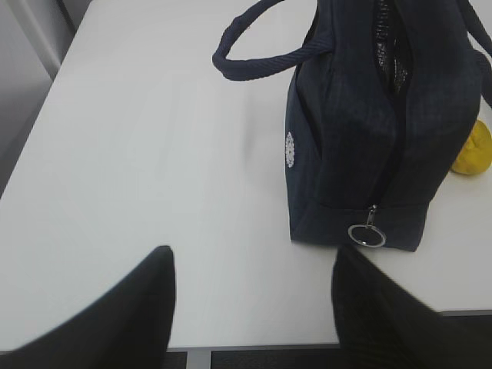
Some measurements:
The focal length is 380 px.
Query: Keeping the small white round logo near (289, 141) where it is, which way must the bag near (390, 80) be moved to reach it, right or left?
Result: left
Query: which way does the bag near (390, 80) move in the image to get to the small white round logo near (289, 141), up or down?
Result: down
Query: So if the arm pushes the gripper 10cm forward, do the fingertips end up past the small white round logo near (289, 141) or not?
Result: No.
